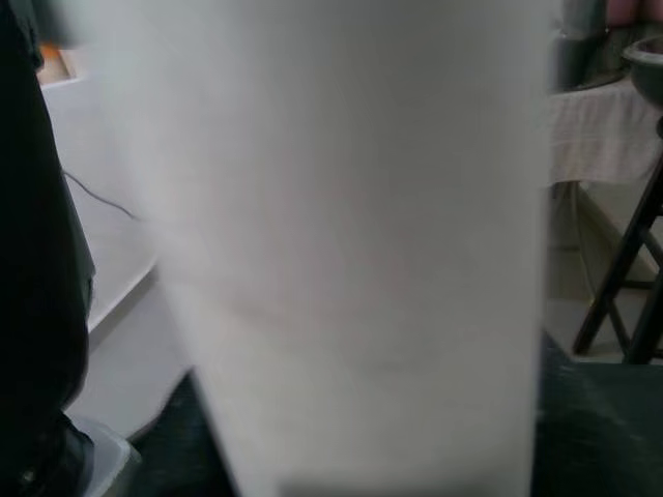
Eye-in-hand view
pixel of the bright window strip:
Bright window strip not visible.
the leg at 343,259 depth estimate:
5.6 centimetres.
